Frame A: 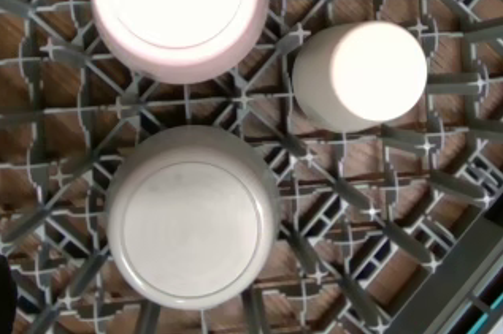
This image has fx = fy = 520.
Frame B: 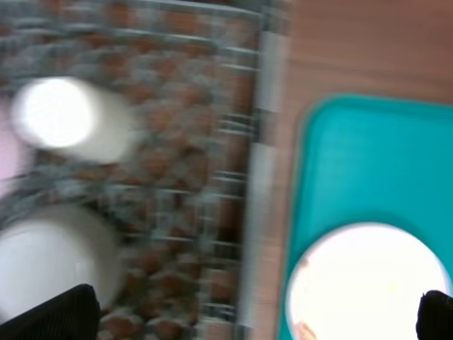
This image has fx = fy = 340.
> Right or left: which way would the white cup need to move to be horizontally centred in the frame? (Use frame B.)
right
